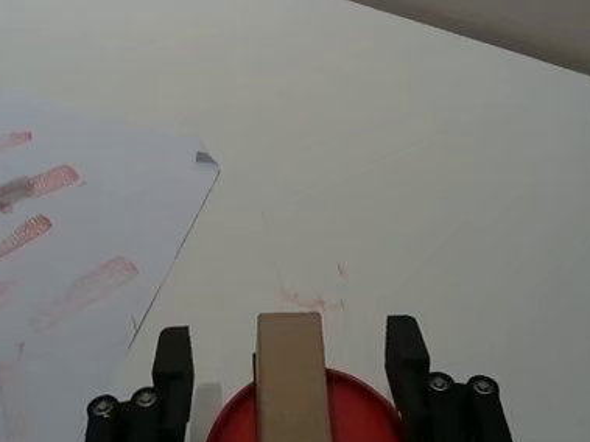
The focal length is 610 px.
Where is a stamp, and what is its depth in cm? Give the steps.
Location: (293, 391)
Edge pixels: (256, 394), (327, 388)
Size in pixels = sqrt((327 - 256)^2 + (394 - 388)^2) = 71 px
Physical size: about 1.8 cm
Distance from the camera = focal length * physical size / size in pixels = 610 * 1.8 / 71 = 15.5 cm
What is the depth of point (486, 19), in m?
0.347
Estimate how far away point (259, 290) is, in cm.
24.0
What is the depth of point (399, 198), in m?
0.269
